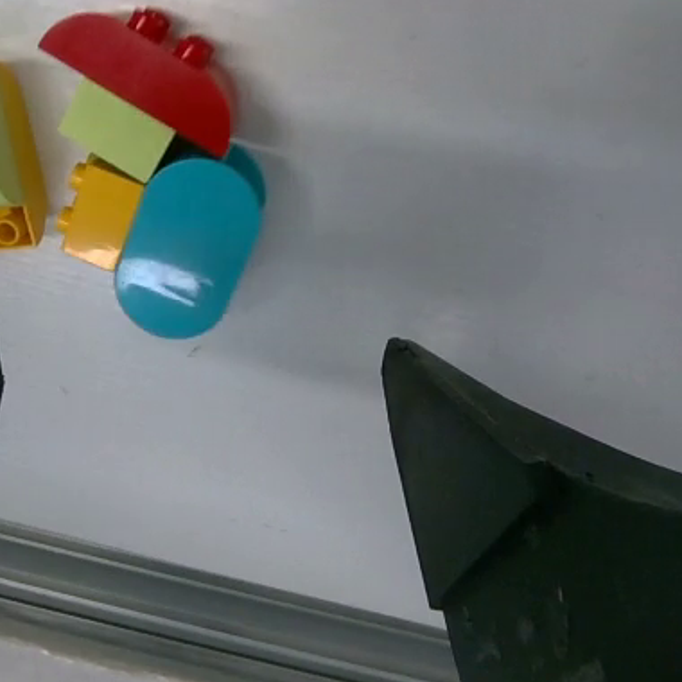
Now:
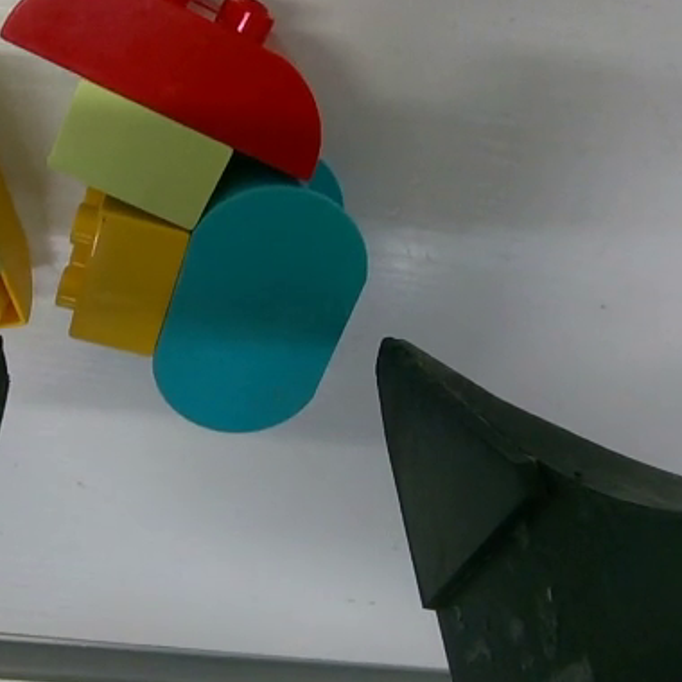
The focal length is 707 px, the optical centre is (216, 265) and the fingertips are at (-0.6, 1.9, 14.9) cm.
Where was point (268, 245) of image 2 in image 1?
[194, 199]
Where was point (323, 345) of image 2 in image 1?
[230, 275]
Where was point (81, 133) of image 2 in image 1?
[81, 112]
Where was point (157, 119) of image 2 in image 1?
[128, 108]
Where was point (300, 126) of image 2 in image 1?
[218, 121]
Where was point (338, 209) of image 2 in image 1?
[240, 178]
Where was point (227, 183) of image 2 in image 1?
[170, 155]
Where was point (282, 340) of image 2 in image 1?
[202, 270]
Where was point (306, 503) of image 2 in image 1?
[231, 424]
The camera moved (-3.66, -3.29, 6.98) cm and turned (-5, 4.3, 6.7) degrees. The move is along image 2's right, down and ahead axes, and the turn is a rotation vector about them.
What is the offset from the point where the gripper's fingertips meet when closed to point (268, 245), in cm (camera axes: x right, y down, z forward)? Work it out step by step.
In image 1: (194, 199)
Lens distortion: small
Without the rotation = (194, 199) rotated by (5, -4.3, -6.7) degrees = (129, 142)
Shift in x = 129 - 268 = -139 px
Pixels from centre = 129 - 216 = -87 px
Depth = (focal length * move right - pixels from centre * move ahead) / shift = (707 * (-3.66) - (-87) * 6.98) / (-139) = (-2587.62 - (-607.26)) / (-139) = -1980.36 / (-139) = 14.2 cm
Right of the camera = (x - centre x) * depth / focal length = (268 - 216) * 14.2 / 707 = 1.0 cm
Down from the camera = (y - centre y) * depth / focal length = (245 - 265) * 14.2 / 707 = -0.4 cm
From the fingertips = (right, down, depth) - fingertips = (1.0, -0.4, 14.2) - (-0.6, 1.9, 14.9) = (1.6, -2.3, -0.7) cm
Between the fingers? no
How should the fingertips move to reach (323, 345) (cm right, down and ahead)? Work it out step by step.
In image 1: (230, 275)
Lens distortion: small
Without the rotation = (230, 275) rotated by (5, -4.3, -6.7) degrees = (174, 215)
Shift in x = 174 - 323 = -149 px
Pixels from centre = 174 - 216 = -42 px
Depth = (focal length * move right - pixels from centre * move ahead) / shift = (707 * (-3.66) - (-42) * 6.98) / (-149) = (-2587.62 - (-293.16)) / (-149) = -2294.46 / (-149) = 15.4 cm
Right of the camera = (x - centre x) * depth / focal length = (323 - 216) * 15.4 / 707 = 2.3 cm
Down from the camera = (y - centre y) * depth / focal length = (345 - 265) * 15.4 / 707 = 1.7 cm
From the fingertips = (right, down, depth) - fingertips = (2.3, 1.7, 15.4) - (-0.6, 1.9, 14.9) = (2.9, -0.2, 0.5) cm
Between the fingers? maybe
